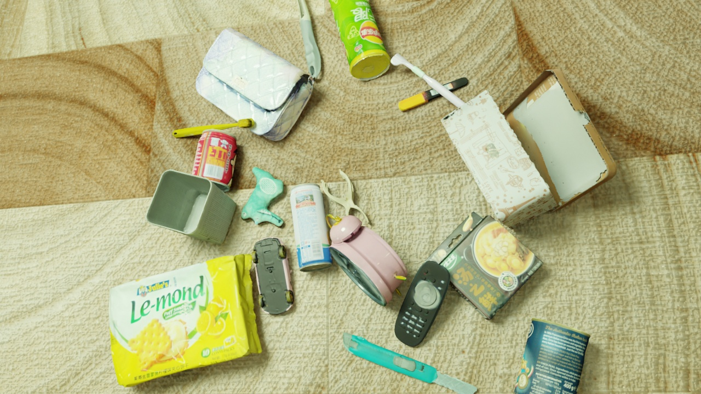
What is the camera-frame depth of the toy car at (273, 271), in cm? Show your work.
Opposite edges: (266, 237), (279, 314)
Actual span across the line of sight ≈ 12.4 cm
Span in the image = √((279 - 266)² + (314 - 237)²) = 78 px
Focal length ≈ 500 px
Depth = focal length · actual span / span in the image = 500 · 12.4 / 78 = 79.5 cm
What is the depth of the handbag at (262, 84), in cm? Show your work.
Opposite edges: (205, 54), (300, 115)
Actual span across the line of sight ≈ 19.5 cm
Span in the image = √((300 - 205)² + (115 - 54)²) = 113 px
Depth = focal length · actual span / span in the image = 500 · 19.5 / 113 = 86.3 cm
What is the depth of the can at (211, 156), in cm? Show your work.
Opposite edges: (231, 135), (220, 189)
Actual span across the line of sight ≈ 9.3 cm
Span in the image = √((231 - 220)² + (189 - 135)²) = 55 px
Depth = focal length · actual span / span in the image = 500 · 9.3 / 55 = 84.5 cm
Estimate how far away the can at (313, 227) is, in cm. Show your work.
Opposite edges: (305, 183), (315, 270)
Actual span across the line of sight ≈ 13.8 cm
Span in the image = √((315 - 305)² + (270 - 183)²) = 88 px
Depth = focal length · actual span / span in the image = 500 · 13.8 / 88 = 78.4 cm
